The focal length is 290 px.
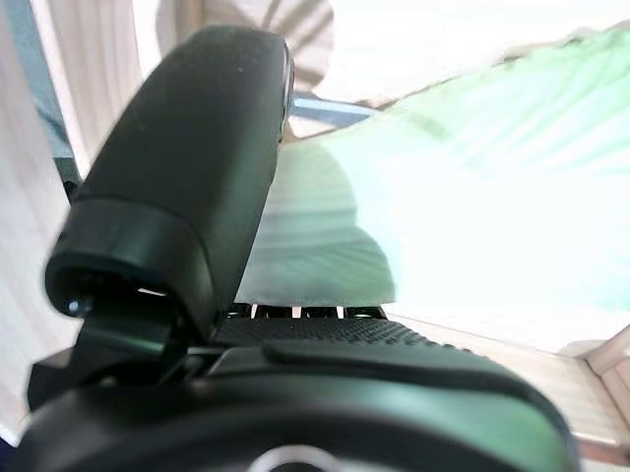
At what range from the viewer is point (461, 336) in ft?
0.77

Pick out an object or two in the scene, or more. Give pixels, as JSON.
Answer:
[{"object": "pale green cabbage", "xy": [472, 178]}]

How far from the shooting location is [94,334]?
51 mm
